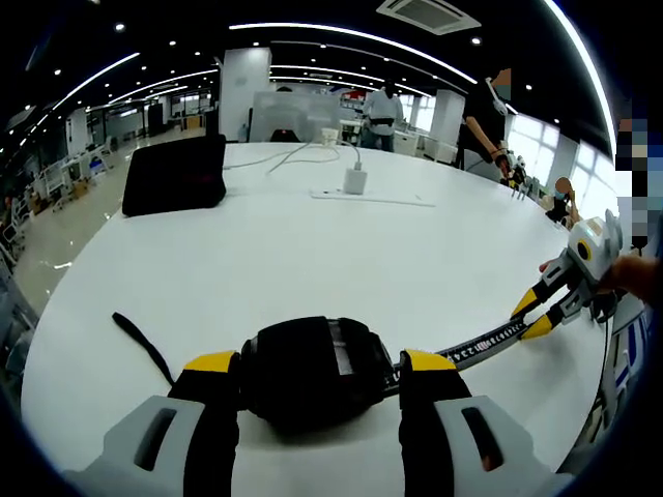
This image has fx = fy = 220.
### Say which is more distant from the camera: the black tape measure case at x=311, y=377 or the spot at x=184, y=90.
The spot at x=184, y=90 is further away.

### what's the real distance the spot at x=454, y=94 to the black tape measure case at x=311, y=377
I get 714.7 cm.

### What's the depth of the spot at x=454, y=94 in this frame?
Its depth is about 420.7 cm.

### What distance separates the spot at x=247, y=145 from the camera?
Approximately 82.7 cm.

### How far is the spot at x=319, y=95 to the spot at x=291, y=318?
Best guess: 111.8 cm.

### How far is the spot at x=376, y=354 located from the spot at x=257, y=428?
Looks like 11.4 cm.

